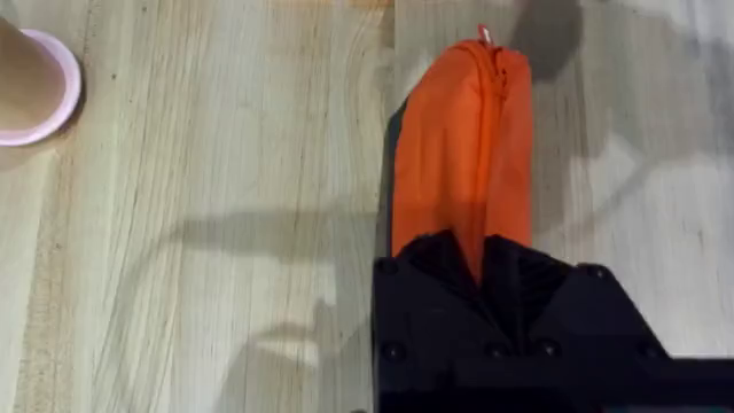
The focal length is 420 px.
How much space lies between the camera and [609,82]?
302 millimetres

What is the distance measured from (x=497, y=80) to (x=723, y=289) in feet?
0.733

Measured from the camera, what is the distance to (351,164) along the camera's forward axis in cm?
28.3

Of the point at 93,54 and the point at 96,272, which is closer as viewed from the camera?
the point at 96,272

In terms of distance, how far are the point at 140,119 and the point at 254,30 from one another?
0.099 metres

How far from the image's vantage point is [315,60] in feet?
0.963

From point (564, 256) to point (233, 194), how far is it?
22.5 centimetres

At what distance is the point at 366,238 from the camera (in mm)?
276

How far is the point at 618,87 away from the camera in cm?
30.1

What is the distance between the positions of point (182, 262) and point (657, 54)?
0.366 m

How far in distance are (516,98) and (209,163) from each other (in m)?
0.194

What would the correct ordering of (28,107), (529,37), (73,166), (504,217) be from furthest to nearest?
(529,37) → (73,166) → (28,107) → (504,217)

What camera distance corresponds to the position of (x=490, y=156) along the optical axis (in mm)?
203

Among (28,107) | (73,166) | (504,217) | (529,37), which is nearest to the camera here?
(504,217)

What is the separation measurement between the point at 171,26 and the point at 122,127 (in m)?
0.079

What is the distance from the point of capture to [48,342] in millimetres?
257

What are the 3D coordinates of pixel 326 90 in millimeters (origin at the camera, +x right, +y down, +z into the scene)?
(-26, -84, 291)

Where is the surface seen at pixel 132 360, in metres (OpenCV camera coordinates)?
(-0.142, 0.092, 0.257)

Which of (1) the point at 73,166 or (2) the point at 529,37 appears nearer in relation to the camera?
(1) the point at 73,166

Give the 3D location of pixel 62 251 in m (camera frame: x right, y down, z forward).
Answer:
(-0.191, 0.026, 0.265)

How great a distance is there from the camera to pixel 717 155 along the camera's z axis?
0.296 meters

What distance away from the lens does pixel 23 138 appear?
26.5cm
